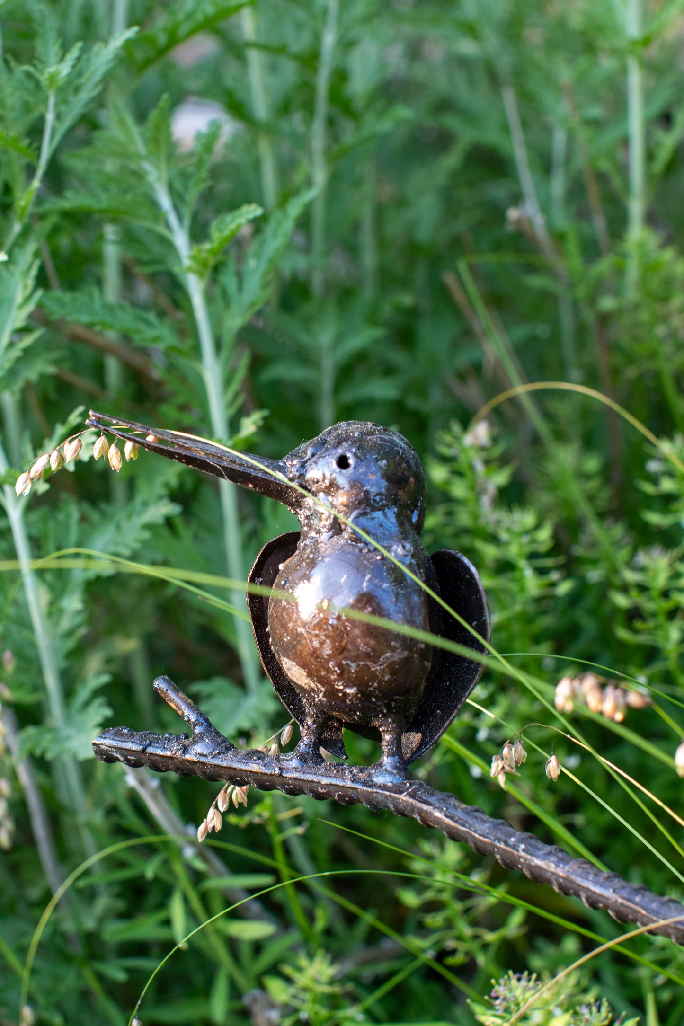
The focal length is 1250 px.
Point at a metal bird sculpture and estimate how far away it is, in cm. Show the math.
Position in the image: (355, 580)
Edges: (284, 456), (429, 746)
Span in the image = √((429 − 284)² + (746 − 456)²) = 324 px
Actual span ≈ 11.6 cm
Distance from the camera = focal length × actual span ÷ span in the image = 1250 × 11.6 ÷ 324 = 44.8 cm
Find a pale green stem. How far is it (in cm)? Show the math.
Position in the image: (217, 424)
Edges: (146, 161), (257, 686)
Span in the image = √((257 − 146)² + (686 − 161)²) = 537 px
Actual span ≈ 27.0 cm
Distance from the camera = focal length × actual span ÷ span in the image = 1250 × 27.0 ÷ 537 = 62.8 cm
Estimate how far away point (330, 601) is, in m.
0.433
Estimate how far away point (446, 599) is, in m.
0.473
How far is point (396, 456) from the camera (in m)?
0.449
